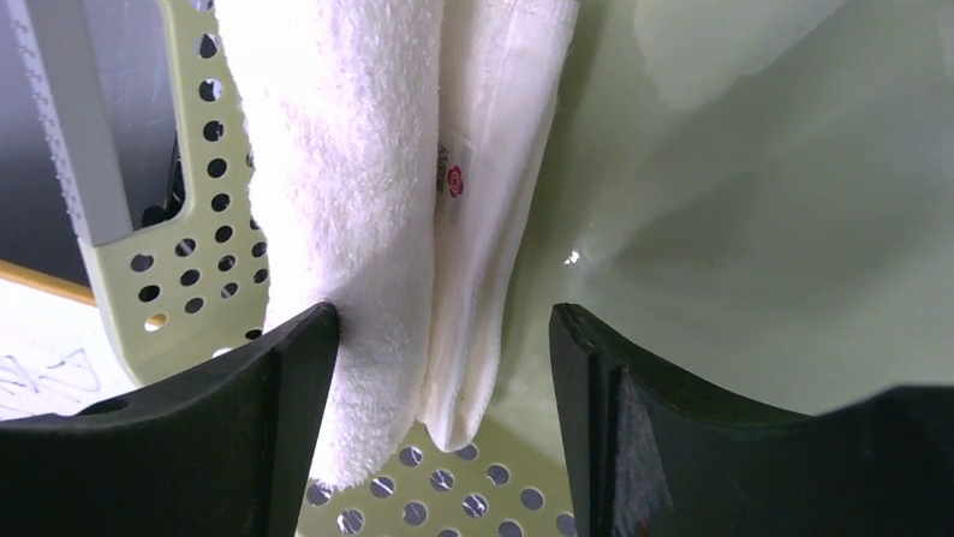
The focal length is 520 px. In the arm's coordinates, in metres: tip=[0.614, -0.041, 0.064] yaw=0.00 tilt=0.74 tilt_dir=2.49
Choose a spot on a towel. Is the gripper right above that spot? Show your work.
Towel: at (331, 23)
Where the gripper would land: (442, 314)
Offset right in the picture ≈ -0.011 m
Offset up in the picture ≈ 0.077 m
Picture right, in the arm's axes = (cos(yaw), sin(yaw)) = (cos(0.00), sin(0.00)) = (1.000, 0.000)
Picture up, in the arm's axes = (-sin(yaw), cos(yaw)) = (0.000, 1.000)
Move = offset right * picture right + offset up * picture up = -0.011 * (1.000, 0.000) + 0.077 * (0.000, 1.000) = (-0.011, 0.077) m
New position = tip + move = (0.614, -0.041) + (-0.011, 0.077) = (0.603, 0.036) m
Length of the move = sqrt((-0.011)^2 + 0.077^2) = 0.078 m
Lined up (within 0.02 m)? 0.078 >= 0.02, so no
